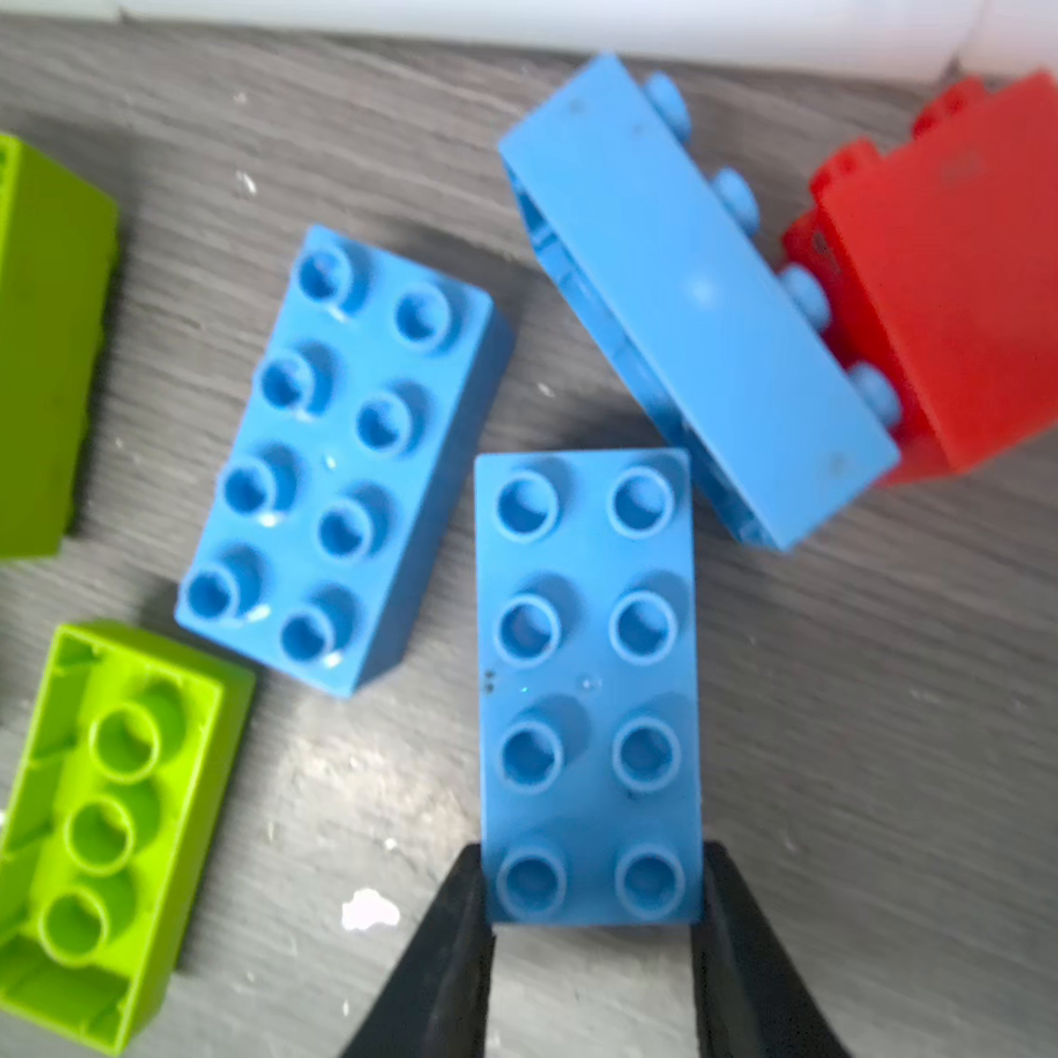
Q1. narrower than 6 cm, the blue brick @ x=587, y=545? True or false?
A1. true

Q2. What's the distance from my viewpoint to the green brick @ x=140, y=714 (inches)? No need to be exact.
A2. 4

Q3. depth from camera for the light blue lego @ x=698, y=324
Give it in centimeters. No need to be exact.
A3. 8

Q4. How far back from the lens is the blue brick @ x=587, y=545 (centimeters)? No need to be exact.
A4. 9

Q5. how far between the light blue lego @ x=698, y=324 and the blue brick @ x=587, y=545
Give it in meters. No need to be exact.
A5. 0.03

